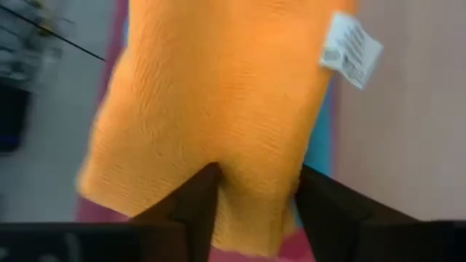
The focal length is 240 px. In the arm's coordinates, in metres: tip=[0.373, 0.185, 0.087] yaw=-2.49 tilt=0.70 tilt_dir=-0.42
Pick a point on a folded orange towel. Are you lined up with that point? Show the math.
Folded orange towel: pixel (218, 102)
Where the gripper would land, going straight down: (256, 174)
Error right in the image ~ -0.009 m
Error up in the image ~ 0.028 m
Image right, in the arm's axes = (cos(yaw), sin(yaw)) = (cos(-2.49), sin(-2.49)) = (-0.795, -0.606)
Image up, in the arm's axes = (-sin(yaw), cos(yaw)) = (0.606, -0.795)
Move = error right * image right + error up * image up = -0.009 * (-0.795, -0.606) + 0.028 * (0.606, -0.795) = (0.024, -0.017) m
Goal = tip + move = (0.373, 0.185) + (0.024, -0.017) = (0.397, 0.168) m
Distance to move = sqrt(0.024**2 + (-0.017)**2) = 0.029 m
Lined up (within 0.02 m)? 0.029 >= 0.02, so no
